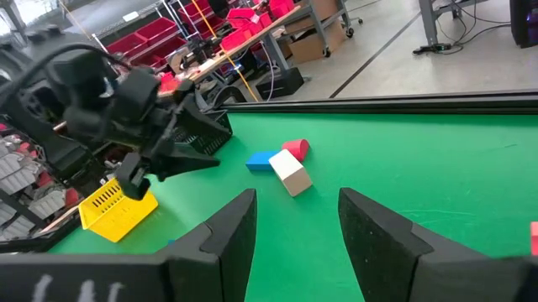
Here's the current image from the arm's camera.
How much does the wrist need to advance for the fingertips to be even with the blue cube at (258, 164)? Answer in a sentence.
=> In the pointing direction, the distance still to close between the jaws and the blue cube at (258, 164) is 0.280m.
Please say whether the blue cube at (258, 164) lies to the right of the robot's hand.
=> No
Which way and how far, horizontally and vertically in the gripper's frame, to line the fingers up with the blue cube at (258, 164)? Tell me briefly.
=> You'd move 0.029m left and 0.103m down.
